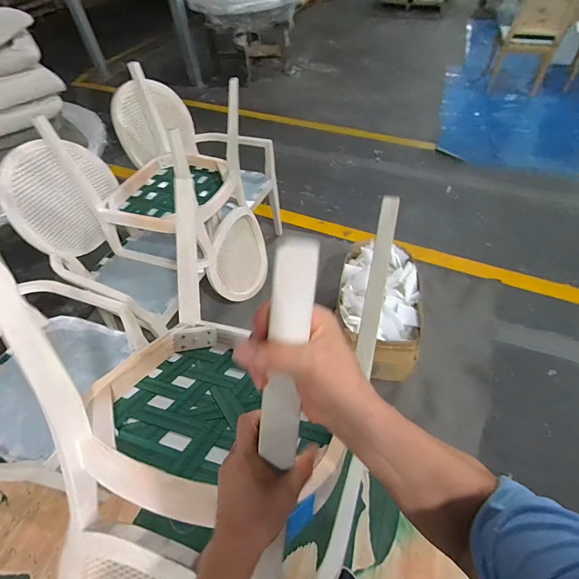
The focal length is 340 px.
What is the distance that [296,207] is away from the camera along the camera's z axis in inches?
97.52

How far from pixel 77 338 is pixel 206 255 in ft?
1.990

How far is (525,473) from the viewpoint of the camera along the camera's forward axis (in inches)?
52.58

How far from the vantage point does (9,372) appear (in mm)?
1269

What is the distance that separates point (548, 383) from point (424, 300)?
0.679 meters

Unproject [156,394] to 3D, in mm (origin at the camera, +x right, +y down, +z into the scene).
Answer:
(-283, 222, 716)

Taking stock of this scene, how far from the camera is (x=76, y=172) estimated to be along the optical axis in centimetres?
133.0

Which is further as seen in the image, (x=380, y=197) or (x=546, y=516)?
(x=380, y=197)

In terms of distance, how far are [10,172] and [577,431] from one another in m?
2.377

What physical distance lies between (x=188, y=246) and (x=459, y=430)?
4.413 ft

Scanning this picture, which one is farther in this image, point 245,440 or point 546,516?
point 245,440

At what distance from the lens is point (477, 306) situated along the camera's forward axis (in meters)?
1.736

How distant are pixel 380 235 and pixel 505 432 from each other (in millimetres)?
1236

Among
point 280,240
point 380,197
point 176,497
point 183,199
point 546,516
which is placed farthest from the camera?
point 380,197

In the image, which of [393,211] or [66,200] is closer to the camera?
[393,211]

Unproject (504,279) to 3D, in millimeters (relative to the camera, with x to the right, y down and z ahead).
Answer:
(1183, -54, 1838)

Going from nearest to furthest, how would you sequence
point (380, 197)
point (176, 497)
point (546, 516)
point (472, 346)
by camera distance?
point (546, 516) < point (176, 497) < point (472, 346) < point (380, 197)

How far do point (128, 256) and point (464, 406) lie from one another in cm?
163.8

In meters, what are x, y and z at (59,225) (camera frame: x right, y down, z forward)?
(-0.911, -0.252, 1.343)

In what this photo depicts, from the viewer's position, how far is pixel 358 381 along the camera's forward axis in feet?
0.972

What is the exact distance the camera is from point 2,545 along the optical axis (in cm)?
126.4

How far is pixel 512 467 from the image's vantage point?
134.4 centimetres

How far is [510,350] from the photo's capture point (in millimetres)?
1562
